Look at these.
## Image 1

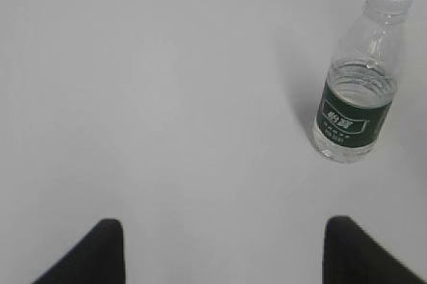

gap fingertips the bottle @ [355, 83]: 11.4 in
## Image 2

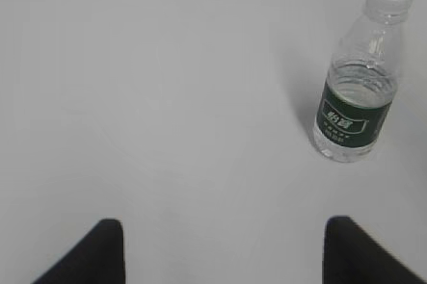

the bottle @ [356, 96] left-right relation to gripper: right
